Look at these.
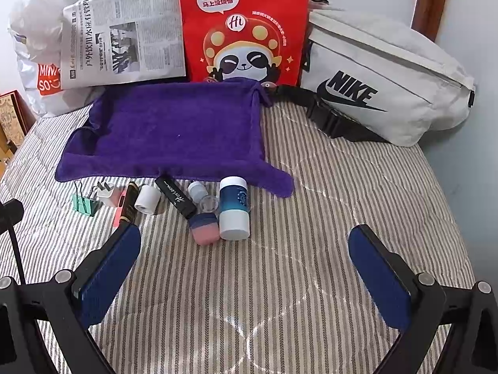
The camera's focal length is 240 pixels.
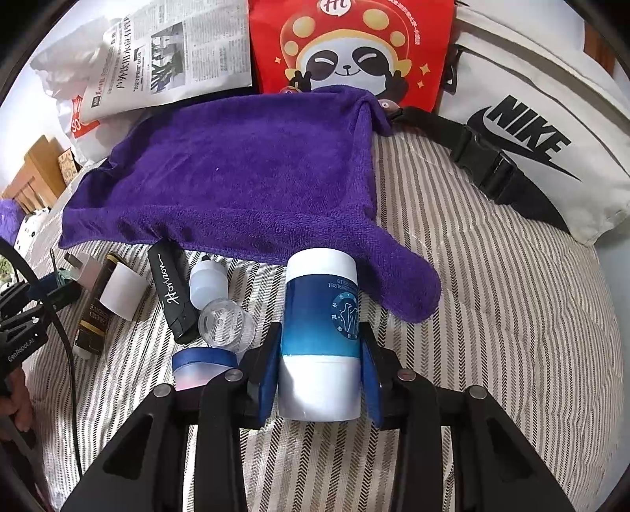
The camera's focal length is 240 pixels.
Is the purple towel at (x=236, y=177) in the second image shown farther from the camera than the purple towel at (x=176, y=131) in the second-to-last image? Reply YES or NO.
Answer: NO
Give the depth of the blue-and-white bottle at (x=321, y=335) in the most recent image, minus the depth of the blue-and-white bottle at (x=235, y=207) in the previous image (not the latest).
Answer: -192 millimetres
